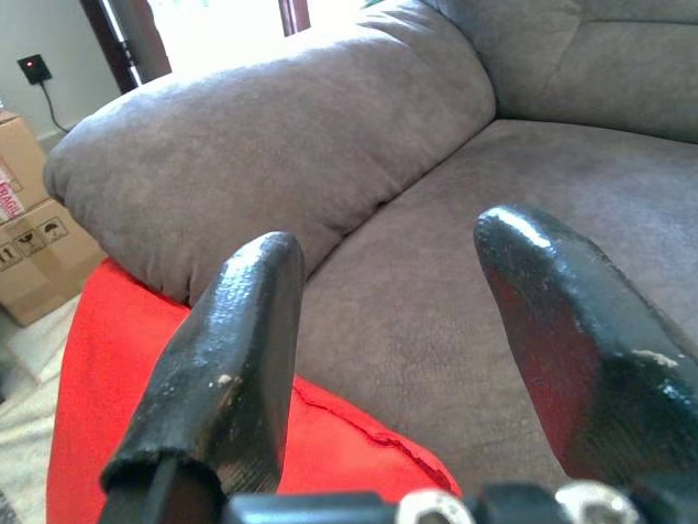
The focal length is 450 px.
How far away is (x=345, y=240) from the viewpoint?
44.7 cm

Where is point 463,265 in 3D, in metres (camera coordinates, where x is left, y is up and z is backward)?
(-0.100, -0.003, -0.388)

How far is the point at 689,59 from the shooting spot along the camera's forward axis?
50.0 cm

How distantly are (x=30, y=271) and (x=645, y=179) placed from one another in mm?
1161

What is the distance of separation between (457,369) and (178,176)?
0.270 m

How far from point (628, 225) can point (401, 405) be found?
0.262m

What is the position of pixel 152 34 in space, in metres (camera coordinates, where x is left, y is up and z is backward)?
(0.441, 0.509, -0.981)

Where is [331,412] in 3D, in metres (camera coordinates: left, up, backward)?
(0.011, -0.095, -0.282)

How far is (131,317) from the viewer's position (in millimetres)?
365

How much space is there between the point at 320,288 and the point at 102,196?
20.1cm

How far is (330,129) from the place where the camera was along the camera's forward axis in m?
0.444

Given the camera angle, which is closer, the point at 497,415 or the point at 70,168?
the point at 497,415

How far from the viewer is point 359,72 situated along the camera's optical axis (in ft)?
1.653

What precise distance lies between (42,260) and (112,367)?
0.836 m

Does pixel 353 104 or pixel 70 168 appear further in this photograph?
pixel 353 104

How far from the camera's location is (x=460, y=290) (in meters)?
0.371

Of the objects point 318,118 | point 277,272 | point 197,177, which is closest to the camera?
point 277,272

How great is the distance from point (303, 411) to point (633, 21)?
0.579m

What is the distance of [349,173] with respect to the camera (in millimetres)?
444

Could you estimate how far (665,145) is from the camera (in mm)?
512

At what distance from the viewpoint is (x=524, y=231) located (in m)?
0.080

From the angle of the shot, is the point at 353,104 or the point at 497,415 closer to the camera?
the point at 497,415

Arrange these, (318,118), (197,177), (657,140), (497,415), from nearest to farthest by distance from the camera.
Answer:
(497,415), (197,177), (318,118), (657,140)
